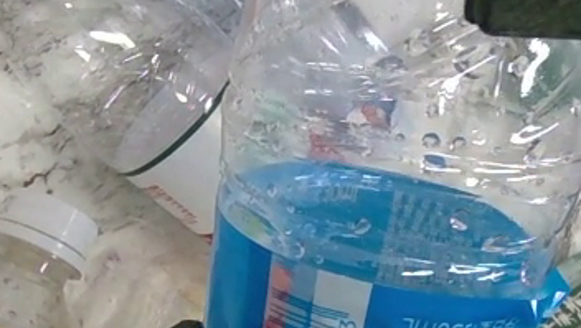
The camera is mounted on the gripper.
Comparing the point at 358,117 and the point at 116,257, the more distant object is the point at 116,257.
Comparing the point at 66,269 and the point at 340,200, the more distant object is the point at 66,269.
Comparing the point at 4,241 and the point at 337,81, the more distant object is the point at 4,241.
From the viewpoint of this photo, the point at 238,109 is 11.8 centimeters away.
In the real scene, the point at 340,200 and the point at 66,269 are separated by 15.7 centimeters, point to point.
